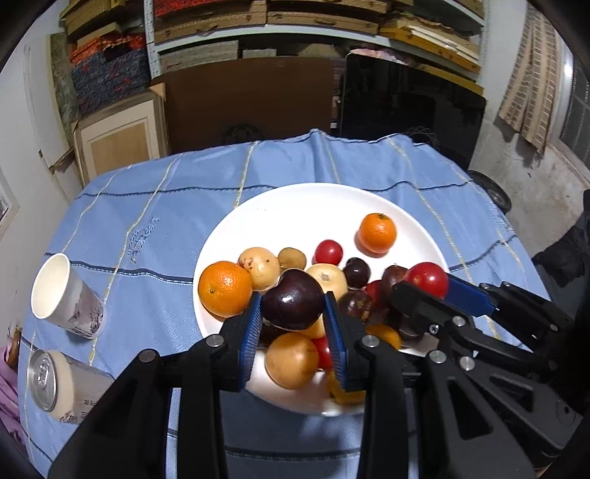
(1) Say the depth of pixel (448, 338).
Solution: approximately 0.078 m
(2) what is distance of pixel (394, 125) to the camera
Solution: approximately 0.977 m
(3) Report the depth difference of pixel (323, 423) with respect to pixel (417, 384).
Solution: approximately 0.081 m
